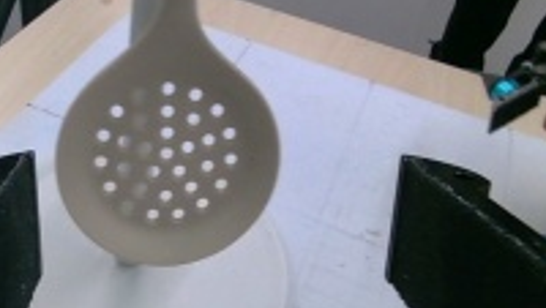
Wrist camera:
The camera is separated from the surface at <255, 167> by 28 cm.
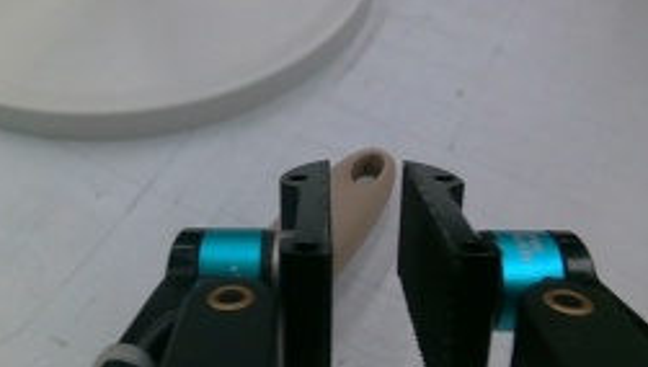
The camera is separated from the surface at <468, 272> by 7 cm.
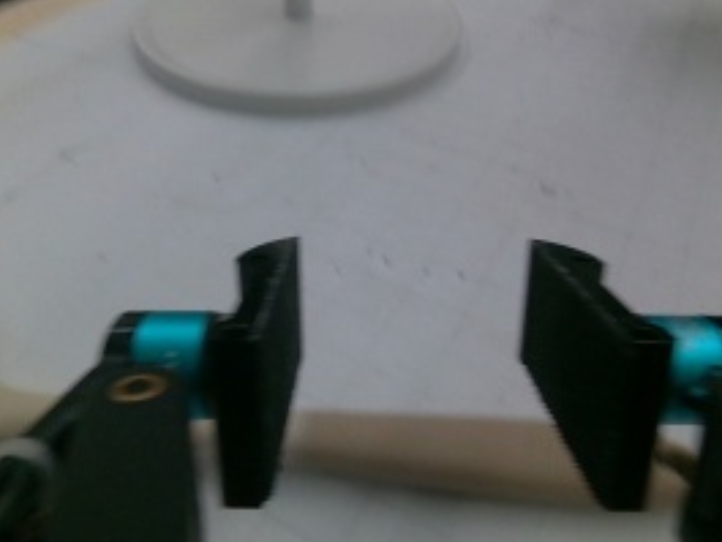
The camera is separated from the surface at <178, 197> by 26 cm.
